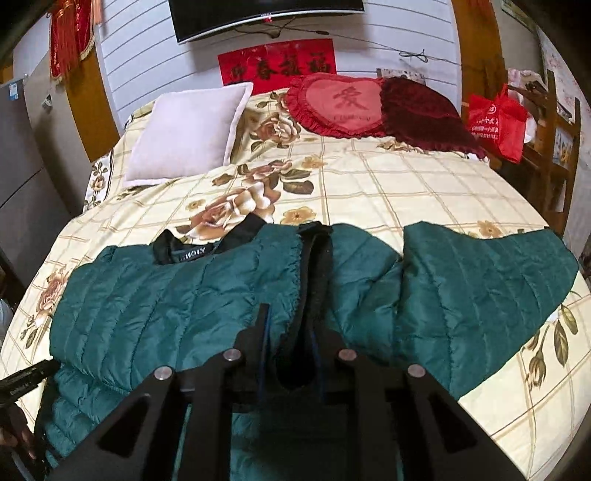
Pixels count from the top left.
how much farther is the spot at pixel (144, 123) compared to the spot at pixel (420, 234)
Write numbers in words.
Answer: forty-eight centimetres
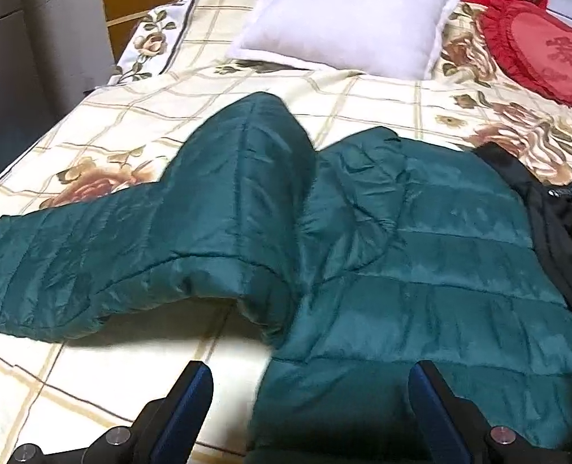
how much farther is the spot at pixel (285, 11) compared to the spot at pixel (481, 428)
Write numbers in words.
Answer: fifty-two centimetres
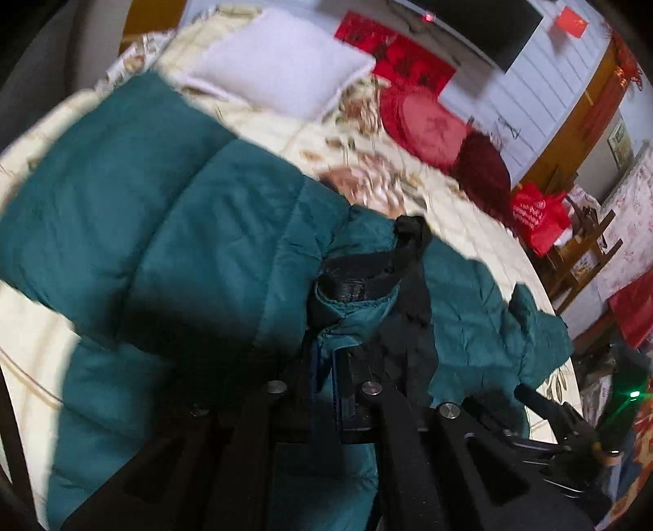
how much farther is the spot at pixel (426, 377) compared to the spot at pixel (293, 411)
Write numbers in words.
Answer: eleven centimetres
